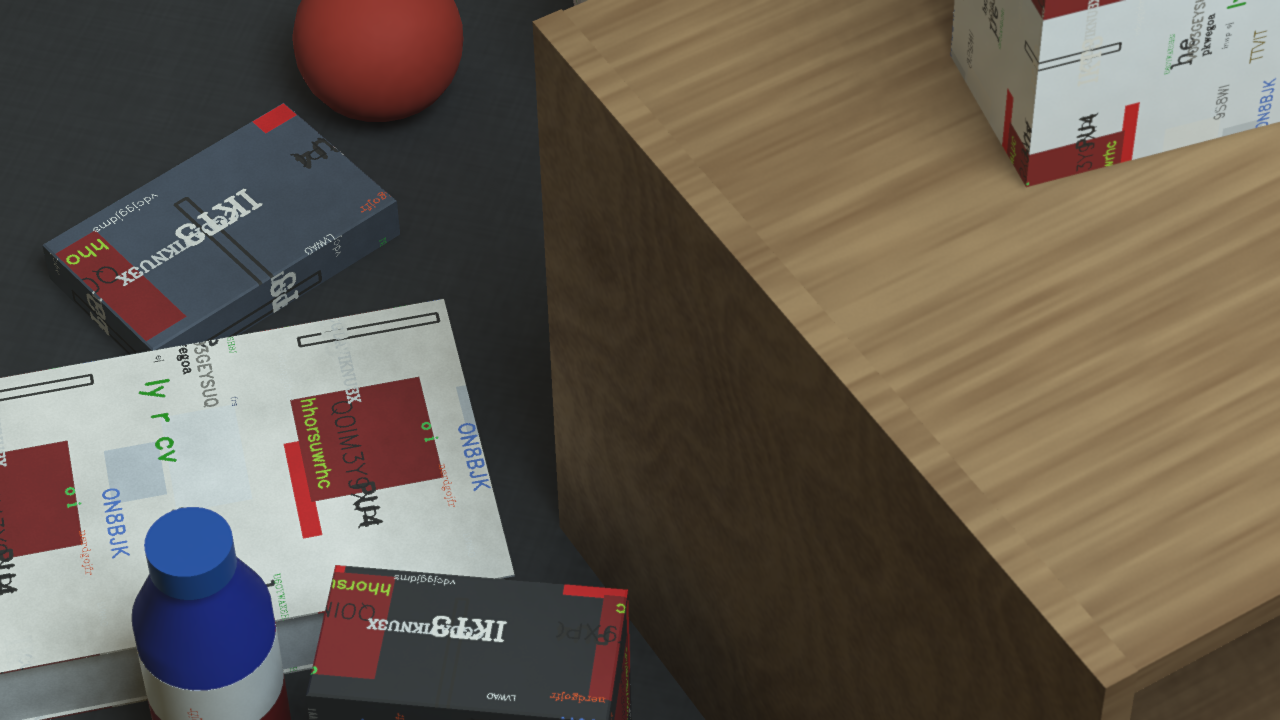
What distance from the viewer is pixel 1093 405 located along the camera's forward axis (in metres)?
0.988

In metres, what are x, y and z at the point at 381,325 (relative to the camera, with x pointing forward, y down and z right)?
(1.326, -0.014, -0.102)

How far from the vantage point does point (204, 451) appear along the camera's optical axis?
4.216 feet

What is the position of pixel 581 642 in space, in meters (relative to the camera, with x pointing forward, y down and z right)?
(1.149, 0.097, -0.020)

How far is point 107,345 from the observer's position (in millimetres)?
1367

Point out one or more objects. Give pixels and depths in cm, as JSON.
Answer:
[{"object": "bottle", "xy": [206, 626], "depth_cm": 114.2}]

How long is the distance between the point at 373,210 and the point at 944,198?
1.303 ft

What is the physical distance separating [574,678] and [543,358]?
9.66 inches

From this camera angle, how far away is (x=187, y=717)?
117.2 centimetres

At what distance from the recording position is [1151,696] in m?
1.231

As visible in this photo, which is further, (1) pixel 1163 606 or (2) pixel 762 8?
(2) pixel 762 8

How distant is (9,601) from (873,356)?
1.298 ft

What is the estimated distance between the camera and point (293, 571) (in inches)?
49.07

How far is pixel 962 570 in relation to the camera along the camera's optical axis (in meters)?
0.974

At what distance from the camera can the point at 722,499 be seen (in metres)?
1.127

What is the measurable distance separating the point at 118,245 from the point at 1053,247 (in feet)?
1.589

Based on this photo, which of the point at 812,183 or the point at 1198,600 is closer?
the point at 1198,600
